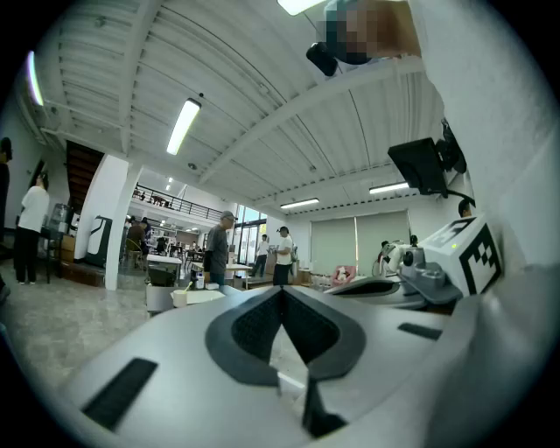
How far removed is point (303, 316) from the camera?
0.08 meters

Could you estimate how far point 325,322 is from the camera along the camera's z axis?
6.3cm

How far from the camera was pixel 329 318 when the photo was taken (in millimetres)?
62

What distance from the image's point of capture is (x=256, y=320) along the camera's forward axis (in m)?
0.07
